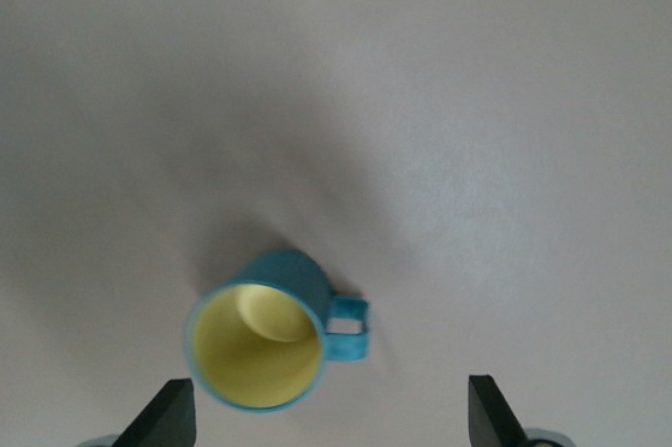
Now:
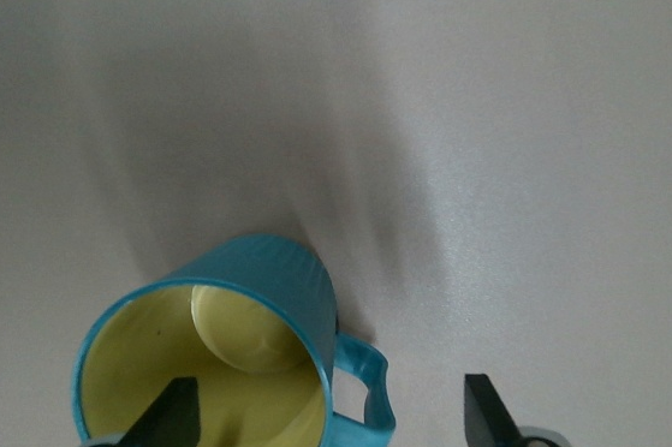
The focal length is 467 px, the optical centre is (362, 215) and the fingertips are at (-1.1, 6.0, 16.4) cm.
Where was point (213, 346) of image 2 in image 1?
[258, 328]
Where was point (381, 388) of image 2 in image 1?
[364, 317]
